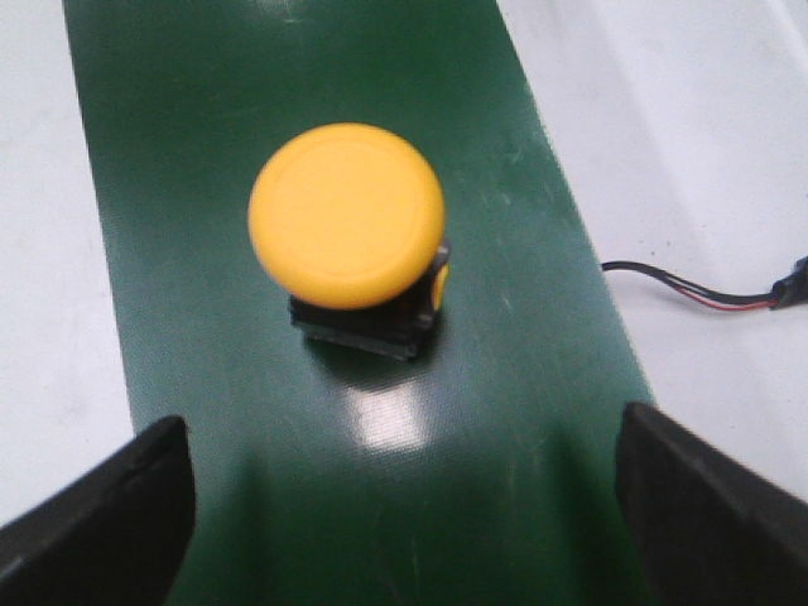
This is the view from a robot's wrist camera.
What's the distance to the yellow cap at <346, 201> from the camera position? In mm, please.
approx. 119 millimeters

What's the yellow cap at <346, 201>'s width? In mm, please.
approx. 38 millimeters

